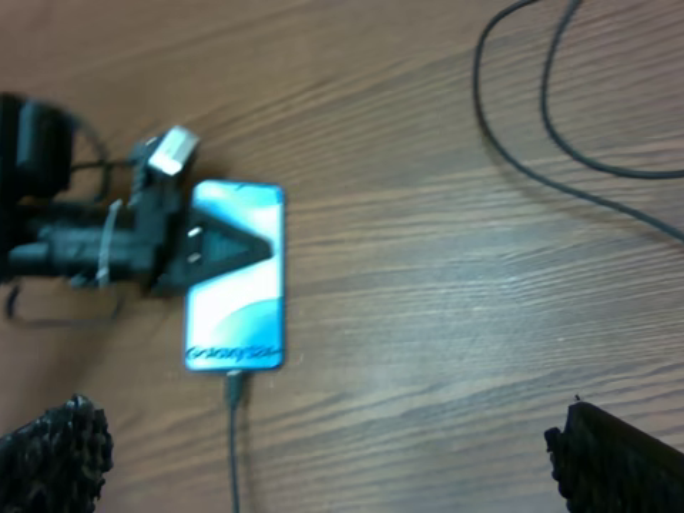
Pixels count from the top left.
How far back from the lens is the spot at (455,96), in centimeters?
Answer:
~39.8 centimeters
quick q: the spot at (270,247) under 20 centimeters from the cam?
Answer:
No
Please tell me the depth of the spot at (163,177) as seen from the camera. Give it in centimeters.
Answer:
~36.4 centimeters
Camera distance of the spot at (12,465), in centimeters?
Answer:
~6.7 centimeters
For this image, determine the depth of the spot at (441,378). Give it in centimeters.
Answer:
~34.9 centimeters
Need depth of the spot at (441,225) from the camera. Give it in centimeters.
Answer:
~37.7 centimeters
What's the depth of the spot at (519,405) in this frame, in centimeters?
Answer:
~33.3 centimeters
